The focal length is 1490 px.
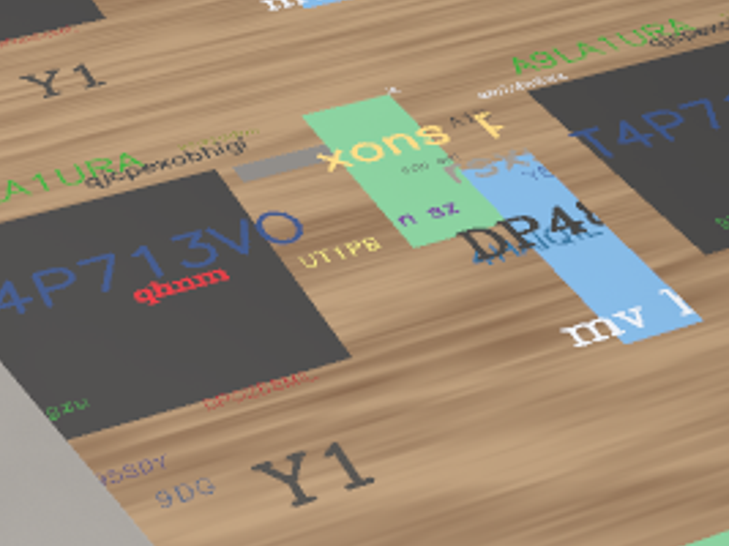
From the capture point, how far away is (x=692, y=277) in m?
0.40

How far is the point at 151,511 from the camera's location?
322mm

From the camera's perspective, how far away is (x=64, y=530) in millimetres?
304

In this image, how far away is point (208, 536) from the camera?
12.51 inches

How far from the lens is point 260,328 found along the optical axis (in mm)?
373

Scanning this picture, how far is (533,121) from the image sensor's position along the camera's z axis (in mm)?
453

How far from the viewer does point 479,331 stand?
0.38 m

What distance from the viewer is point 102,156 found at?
1.417 ft

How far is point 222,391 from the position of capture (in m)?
0.35
